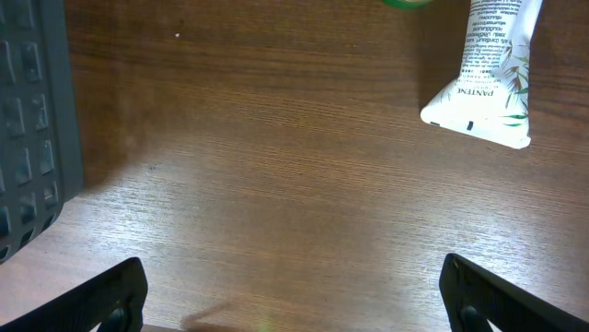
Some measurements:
Question: What direction, left or right, puts the gripper in line with the tube at pixel (479, 106)? Use a full sentence.
Answer: In this image, the tube at pixel (479, 106) sits on the gripper's right.

Question: If I'm looking through this camera, how far away is the tube at pixel (479, 106), in millimetres? Use a full sentence.
Answer: The camera is separated from the tube at pixel (479, 106) by 204 millimeters.

